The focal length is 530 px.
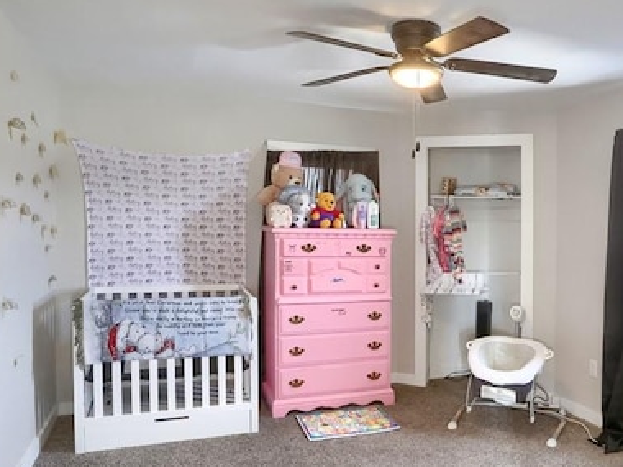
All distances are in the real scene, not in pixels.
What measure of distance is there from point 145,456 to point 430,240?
2385mm

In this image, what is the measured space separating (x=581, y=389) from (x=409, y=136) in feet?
7.49

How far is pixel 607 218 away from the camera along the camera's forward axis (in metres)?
3.17

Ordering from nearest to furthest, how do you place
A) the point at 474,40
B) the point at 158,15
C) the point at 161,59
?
the point at 474,40 < the point at 158,15 < the point at 161,59

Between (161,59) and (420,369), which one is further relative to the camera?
(420,369)

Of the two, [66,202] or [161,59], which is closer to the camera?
[161,59]

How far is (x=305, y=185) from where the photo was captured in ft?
13.0

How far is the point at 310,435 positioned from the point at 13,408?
1.52m

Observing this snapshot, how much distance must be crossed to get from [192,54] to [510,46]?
164cm

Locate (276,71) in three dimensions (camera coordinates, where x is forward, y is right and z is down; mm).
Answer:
(3153, -190, -944)

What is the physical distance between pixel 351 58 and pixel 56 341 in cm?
264

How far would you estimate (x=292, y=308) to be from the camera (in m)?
3.59

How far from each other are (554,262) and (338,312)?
1620 mm

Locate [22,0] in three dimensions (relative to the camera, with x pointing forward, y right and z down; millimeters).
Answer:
(2340, -1146, -939)

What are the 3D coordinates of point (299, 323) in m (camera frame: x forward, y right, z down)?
(3.60, -0.07, 0.61)

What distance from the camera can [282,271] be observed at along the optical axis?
3.60 m

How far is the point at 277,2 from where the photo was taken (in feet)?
7.03

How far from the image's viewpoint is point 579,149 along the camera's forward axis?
11.2ft

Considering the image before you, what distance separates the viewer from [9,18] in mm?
2545

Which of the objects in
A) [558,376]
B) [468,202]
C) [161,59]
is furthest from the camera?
[468,202]

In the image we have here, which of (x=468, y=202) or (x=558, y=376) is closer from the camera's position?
(x=558, y=376)

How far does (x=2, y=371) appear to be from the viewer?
2.53 m

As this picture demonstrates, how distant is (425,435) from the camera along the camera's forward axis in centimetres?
320
